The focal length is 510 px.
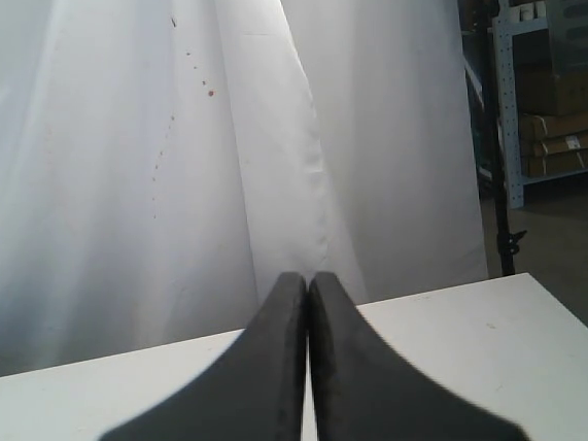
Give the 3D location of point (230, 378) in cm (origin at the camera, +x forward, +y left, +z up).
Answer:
(7.4, 0.9, -2.2)

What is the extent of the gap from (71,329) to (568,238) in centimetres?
228.9

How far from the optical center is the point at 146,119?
776mm

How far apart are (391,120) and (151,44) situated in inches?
15.59

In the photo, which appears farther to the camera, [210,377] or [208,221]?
[208,221]

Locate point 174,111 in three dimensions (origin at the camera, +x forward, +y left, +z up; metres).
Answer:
(0.773, 0.182, 0.166)

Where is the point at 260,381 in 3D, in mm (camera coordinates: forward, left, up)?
(73, 5, -23)

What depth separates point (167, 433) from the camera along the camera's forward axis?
5.7cm

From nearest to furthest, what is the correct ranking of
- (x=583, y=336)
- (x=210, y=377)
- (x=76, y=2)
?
(x=210, y=377) < (x=583, y=336) < (x=76, y=2)

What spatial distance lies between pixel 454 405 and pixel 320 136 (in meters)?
0.768

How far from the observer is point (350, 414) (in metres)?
0.062

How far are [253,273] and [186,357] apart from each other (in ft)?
0.717

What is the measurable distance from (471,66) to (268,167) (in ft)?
1.385

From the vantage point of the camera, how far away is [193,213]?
820 mm

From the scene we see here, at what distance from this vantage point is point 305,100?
77.6cm

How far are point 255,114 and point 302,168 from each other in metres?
0.110

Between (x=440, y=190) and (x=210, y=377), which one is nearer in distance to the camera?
(x=210, y=377)

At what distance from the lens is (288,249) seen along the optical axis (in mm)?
838

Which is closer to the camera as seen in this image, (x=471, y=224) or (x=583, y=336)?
(x=583, y=336)

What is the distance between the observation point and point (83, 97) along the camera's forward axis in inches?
30.02

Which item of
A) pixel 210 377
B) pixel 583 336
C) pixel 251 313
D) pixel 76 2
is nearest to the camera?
pixel 210 377

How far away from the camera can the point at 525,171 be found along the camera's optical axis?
2.826m

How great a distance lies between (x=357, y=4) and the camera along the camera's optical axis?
775mm
